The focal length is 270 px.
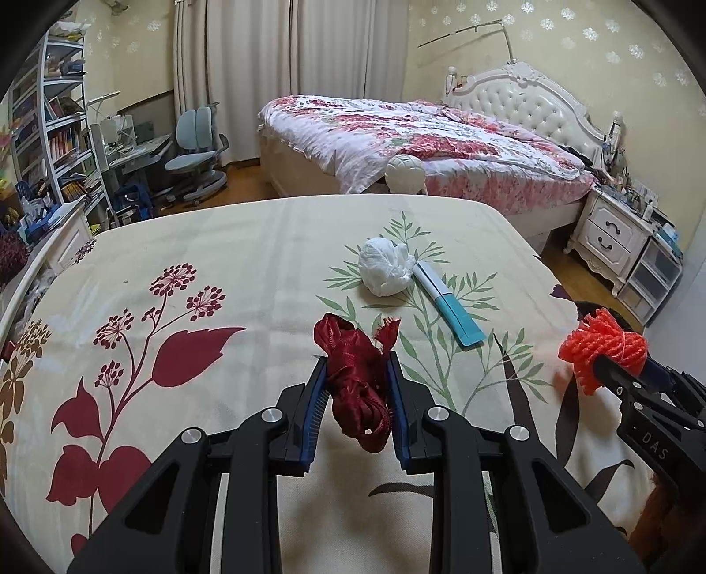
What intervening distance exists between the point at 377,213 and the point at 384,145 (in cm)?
38.5

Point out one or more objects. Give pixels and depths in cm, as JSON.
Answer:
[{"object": "flower-print bed cover", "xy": [176, 247], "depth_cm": 28.7}, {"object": "crumpled dark red ribbon", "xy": [355, 379], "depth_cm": 10.3}, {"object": "pink floral quilt", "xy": [419, 137], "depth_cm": 68.1}, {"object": "white crumpled wad", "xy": [386, 264], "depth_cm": 21.0}, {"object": "white-and-teal tube", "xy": [449, 303], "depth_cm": 21.6}]

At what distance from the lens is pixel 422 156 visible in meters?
0.632

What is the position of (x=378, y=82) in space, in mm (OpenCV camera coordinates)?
(276, -2436, 2372)

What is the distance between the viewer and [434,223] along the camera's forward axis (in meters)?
0.333

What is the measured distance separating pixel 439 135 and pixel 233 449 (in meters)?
1.013

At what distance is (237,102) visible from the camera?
1927 mm

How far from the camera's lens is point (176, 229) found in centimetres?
31.9

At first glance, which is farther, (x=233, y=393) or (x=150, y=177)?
(x=150, y=177)

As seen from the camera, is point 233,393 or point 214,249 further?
point 214,249

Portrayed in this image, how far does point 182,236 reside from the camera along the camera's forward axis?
1.002 ft

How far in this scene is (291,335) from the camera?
0.198 m

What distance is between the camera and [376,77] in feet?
7.595

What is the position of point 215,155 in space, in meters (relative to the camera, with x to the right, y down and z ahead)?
(-1.156, -1.168, 1.809)

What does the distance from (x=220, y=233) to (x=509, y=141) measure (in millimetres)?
1515

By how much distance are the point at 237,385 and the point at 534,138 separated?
202.3cm

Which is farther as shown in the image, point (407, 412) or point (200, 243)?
point (200, 243)

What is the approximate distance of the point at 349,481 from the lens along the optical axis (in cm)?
12.5
